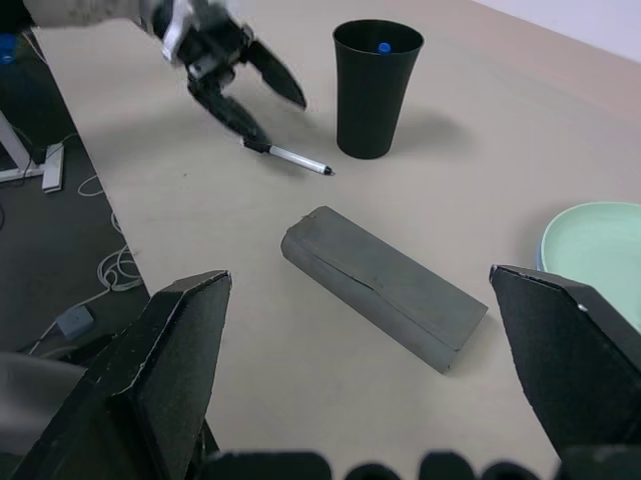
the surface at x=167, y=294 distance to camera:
3.1 inches.
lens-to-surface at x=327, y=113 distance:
17.5 inches.
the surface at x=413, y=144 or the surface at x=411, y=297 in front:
The surface at x=411, y=297.
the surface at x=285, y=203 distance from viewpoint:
13.8 inches.
